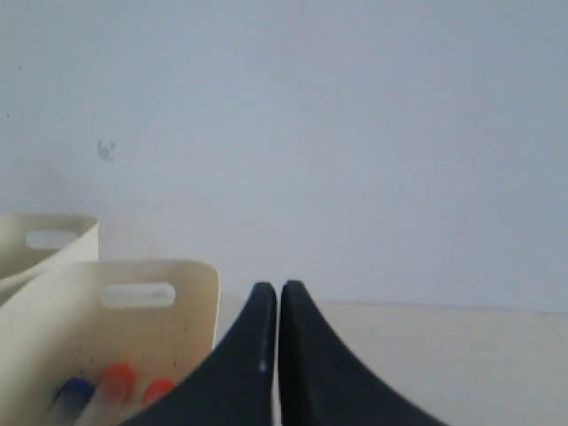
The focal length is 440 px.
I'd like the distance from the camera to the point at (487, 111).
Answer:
60.8 cm
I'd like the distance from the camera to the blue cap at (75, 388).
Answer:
46.6 cm
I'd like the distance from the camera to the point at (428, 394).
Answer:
50.3 cm
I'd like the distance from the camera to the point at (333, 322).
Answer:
65.2 cm
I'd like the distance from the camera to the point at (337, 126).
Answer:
62.4 cm
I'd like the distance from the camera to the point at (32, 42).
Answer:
60.8 cm
